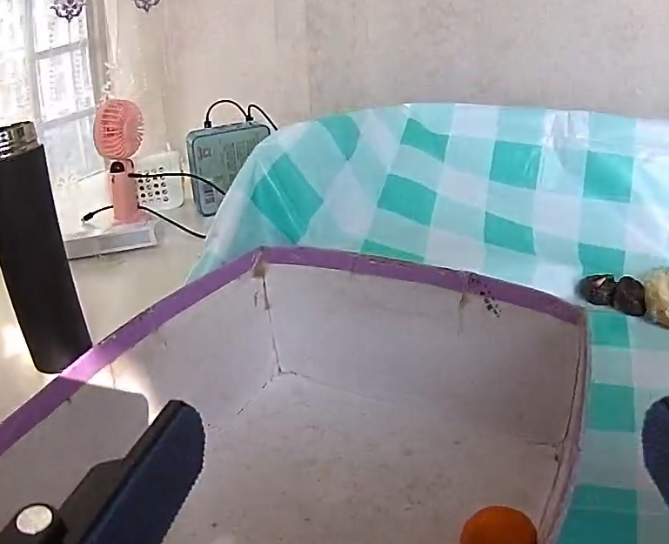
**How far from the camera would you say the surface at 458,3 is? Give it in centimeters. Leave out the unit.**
93.4

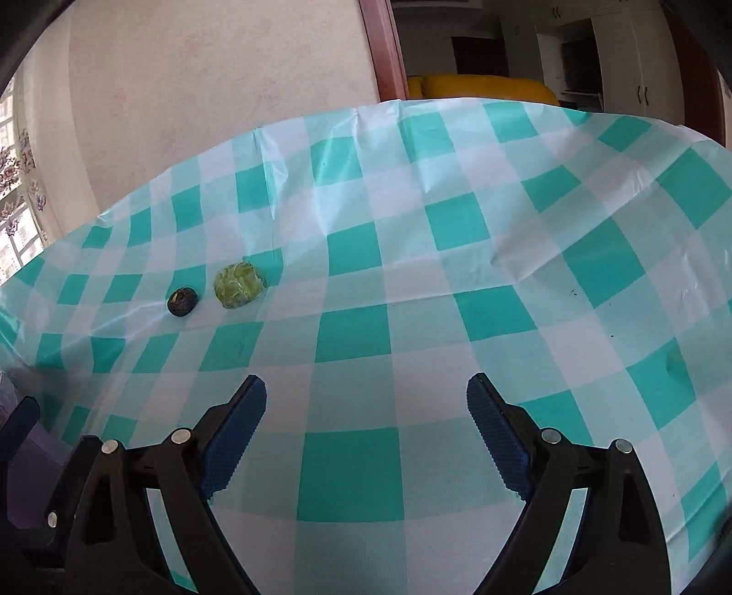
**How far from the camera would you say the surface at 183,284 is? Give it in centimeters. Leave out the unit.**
31.8

